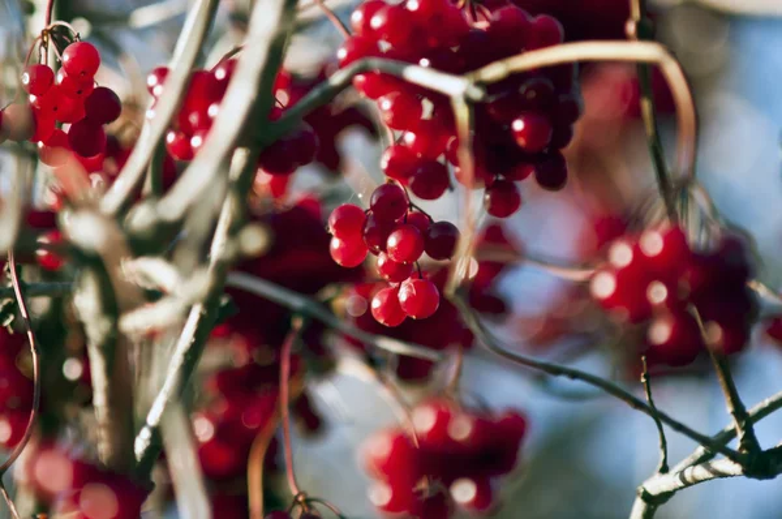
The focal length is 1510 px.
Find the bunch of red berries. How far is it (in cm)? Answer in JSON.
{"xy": [442, 460], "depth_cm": 42.2}
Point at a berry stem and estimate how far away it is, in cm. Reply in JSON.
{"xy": [286, 399], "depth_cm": 39.8}
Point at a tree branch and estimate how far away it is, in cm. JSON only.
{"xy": [591, 381], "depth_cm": 32.5}
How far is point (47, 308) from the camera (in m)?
0.429
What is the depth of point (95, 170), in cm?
40.3
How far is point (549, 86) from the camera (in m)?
0.331
